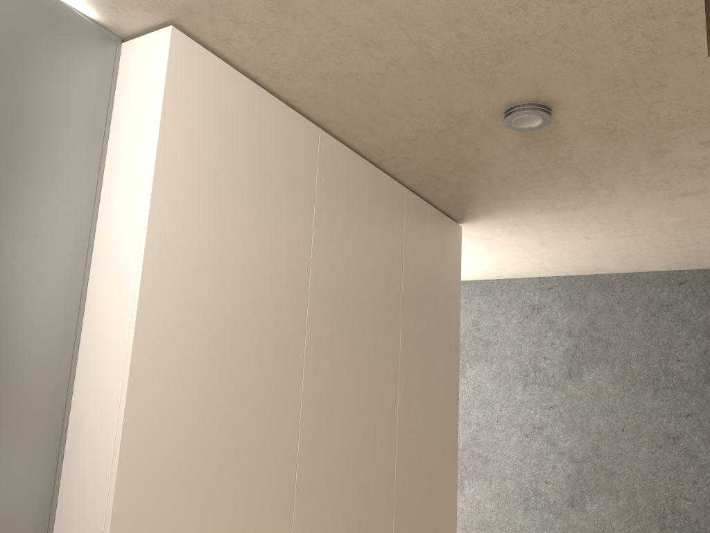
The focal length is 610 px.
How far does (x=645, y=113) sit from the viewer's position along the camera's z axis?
7.49 feet

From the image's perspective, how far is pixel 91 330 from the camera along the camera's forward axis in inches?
69.1

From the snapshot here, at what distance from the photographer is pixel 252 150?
2.14 metres

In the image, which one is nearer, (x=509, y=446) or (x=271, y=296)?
(x=271, y=296)

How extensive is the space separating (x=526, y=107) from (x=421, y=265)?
4.04ft

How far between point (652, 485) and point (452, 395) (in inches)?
85.1

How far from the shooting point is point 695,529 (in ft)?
14.5

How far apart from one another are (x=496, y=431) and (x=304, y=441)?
11.1ft

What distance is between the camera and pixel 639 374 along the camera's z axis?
189 inches

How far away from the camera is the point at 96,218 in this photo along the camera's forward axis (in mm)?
1845

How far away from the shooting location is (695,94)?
2.12 metres

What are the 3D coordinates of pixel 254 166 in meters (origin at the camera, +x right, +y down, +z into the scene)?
(-0.35, -0.35, 2.14)

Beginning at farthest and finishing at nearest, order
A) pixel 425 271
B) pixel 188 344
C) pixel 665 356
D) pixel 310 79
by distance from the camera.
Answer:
pixel 665 356, pixel 425 271, pixel 310 79, pixel 188 344

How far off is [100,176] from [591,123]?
70.6 inches

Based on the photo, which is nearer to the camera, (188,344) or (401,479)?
(188,344)

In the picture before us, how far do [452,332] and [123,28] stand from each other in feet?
7.94

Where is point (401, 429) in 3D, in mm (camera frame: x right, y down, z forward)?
(228, 790, 2989)

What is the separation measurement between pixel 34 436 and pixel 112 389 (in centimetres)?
23

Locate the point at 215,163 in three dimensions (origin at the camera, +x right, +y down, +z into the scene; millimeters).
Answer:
(-449, -331, 1978)

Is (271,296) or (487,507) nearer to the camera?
(271,296)

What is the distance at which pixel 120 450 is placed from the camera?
161cm

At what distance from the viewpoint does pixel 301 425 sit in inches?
90.4

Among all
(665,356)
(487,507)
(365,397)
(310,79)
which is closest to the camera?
(310,79)
